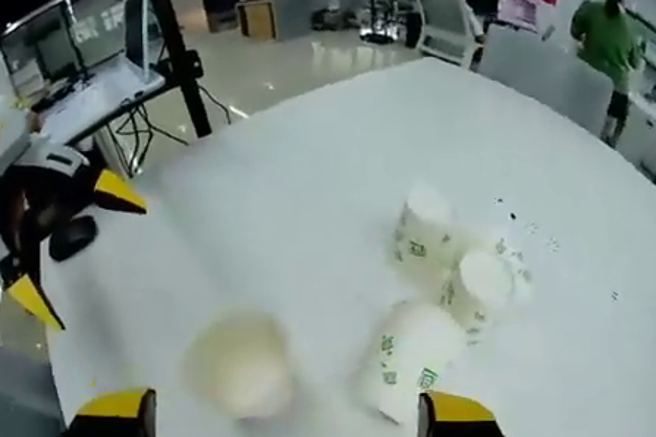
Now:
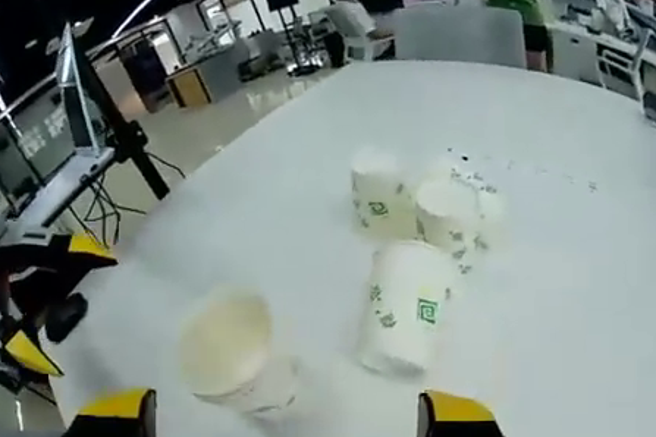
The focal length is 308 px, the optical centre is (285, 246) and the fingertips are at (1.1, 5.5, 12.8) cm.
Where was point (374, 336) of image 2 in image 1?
[374, 383]
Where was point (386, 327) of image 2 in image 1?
[387, 383]
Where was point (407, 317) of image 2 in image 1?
[408, 381]
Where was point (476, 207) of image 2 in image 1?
[508, 297]
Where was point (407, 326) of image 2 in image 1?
[405, 389]
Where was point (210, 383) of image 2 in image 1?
[210, 393]
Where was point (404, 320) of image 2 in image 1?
[405, 383]
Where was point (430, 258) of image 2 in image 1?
[448, 333]
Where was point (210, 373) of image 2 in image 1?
[212, 384]
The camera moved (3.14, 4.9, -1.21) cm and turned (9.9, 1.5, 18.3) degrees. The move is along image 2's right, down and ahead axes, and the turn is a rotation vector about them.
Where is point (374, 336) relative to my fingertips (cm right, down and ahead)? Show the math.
In image 1: (374, 383)
Lens distortion: too large to triangulate
Depth by eye ≈ 19.2 cm
Right of the camera ≈ 5.9 cm
Down from the camera ≈ 6.0 cm
Offset = (right, down, depth) - fingertips = (5.9, 6.0, 19.2) - (1.1, 5.5, 12.8) = (4.8, 0.5, 6.4) cm
Would closing now pinch that exact spot? no
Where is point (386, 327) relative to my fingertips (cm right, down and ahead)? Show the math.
In image 1: (387, 383)
Lens distortion: too large to triangulate
Depth by eye ≈ 19.0 cm
Right of the camera ≈ 6.7 cm
Down from the camera ≈ 5.4 cm
Offset = (right, down, depth) - fingertips = (6.7, 5.4, 19.0) - (1.1, 5.5, 12.8) = (5.6, -0.1, 6.2) cm
Would closing now pinch that exact spot? no
